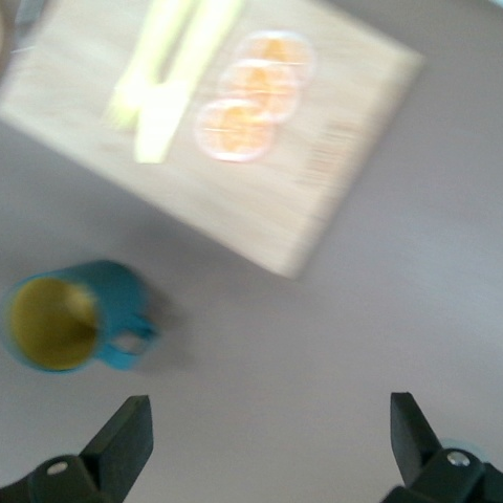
Q: Is the cup further left than the gripper is?
A: Yes
Q: Is the cutting board located at (268, 206) further left than the gripper is?
A: Yes
Q: How far forward must the end effector still travel before its fingertips come level with the cutting board located at (268, 206) in cm? No need to be exact. Just the number.
A: 23
Q: As seen by the hand camera, should the hand move up or down to line up on the cutting board located at (268, 206)?
A: up
Q: Please estimate how far the cup lies ahead of the gripper tips along its pointing axis. In cm, please. No need to be exact. Just the number.
A: 23
